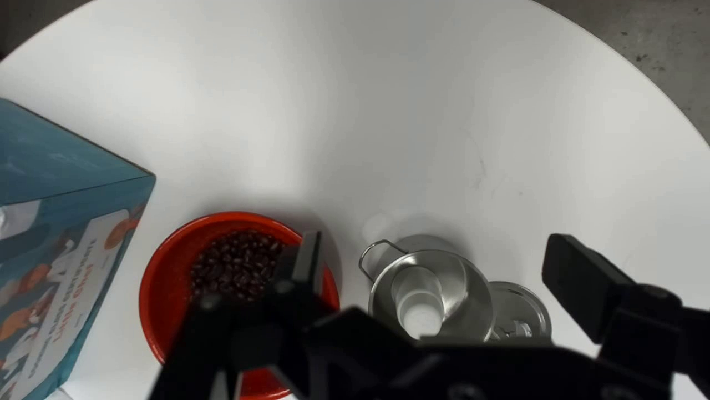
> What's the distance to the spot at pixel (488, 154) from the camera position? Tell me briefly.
The spot at pixel (488, 154) appears at a camera distance of 14.1 in.
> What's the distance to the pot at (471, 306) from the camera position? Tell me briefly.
The pot at (471, 306) appears at a camera distance of 14.5 in.
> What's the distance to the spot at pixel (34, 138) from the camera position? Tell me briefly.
The spot at pixel (34, 138) appears at a camera distance of 12.7 in.
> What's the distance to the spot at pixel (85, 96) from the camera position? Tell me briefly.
The spot at pixel (85, 96) appears at a camera distance of 14.5 in.
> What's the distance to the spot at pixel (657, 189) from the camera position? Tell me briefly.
The spot at pixel (657, 189) appears at a camera distance of 14.0 in.
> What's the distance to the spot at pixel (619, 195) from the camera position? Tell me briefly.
The spot at pixel (619, 195) appears at a camera distance of 14.1 in.
